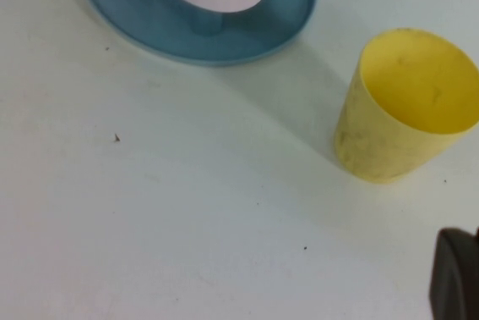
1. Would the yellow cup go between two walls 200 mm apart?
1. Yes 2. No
1. Yes
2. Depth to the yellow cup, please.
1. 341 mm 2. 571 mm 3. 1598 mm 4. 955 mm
1. 341 mm
